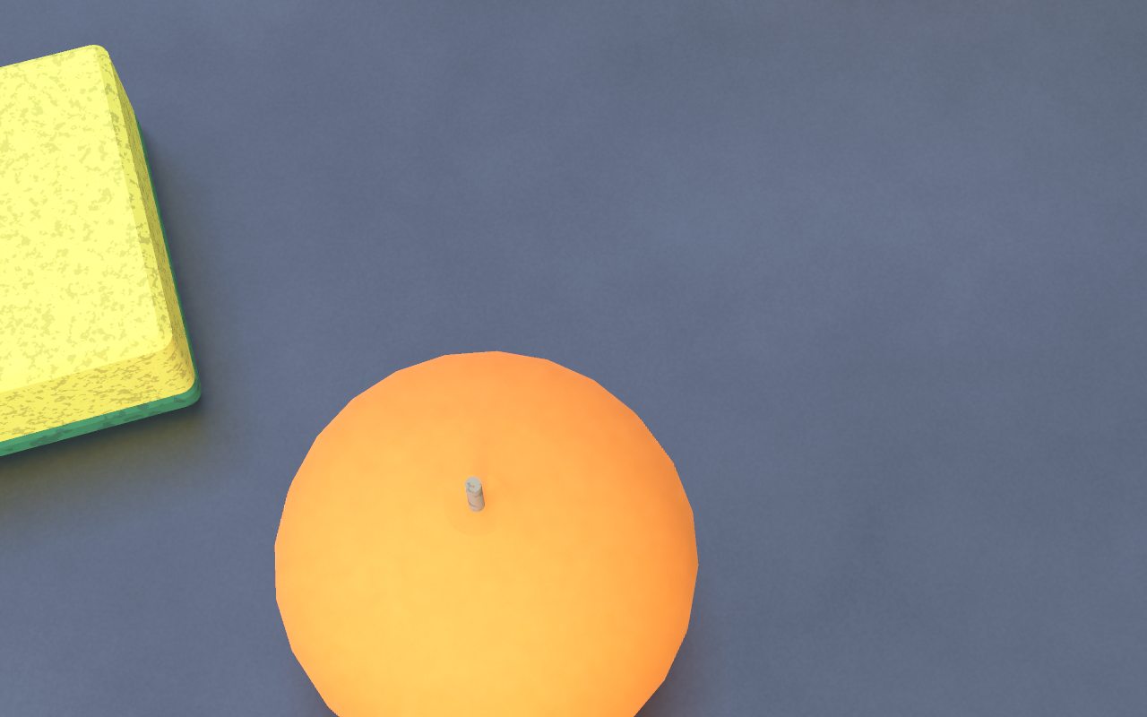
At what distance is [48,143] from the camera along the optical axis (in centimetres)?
36.9

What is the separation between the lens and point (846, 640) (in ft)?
1.200

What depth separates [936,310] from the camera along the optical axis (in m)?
0.390

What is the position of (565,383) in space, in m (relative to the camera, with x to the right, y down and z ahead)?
(-0.001, 0.004, 0.326)

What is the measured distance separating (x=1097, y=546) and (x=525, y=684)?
0.125m

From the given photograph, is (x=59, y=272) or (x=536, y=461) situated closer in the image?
(x=536, y=461)

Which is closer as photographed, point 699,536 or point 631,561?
point 631,561

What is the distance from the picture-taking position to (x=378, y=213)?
398 millimetres

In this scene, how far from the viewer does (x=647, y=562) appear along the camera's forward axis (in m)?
0.314

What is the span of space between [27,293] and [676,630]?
0.133m

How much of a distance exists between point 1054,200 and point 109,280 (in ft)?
0.610

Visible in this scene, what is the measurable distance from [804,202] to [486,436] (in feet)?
0.374

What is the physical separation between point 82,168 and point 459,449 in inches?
4.11

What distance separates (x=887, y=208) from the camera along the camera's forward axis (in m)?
0.398

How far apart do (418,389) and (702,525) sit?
3.02 inches

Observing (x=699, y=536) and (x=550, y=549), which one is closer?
(x=550, y=549)

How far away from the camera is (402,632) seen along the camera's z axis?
305 millimetres

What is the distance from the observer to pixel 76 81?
0.374 meters

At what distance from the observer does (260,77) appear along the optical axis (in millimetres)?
410

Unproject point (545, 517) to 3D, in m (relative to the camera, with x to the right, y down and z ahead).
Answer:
(-0.004, 0.025, 0.307)

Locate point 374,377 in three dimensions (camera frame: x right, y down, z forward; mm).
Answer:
(-39, 4, 386)
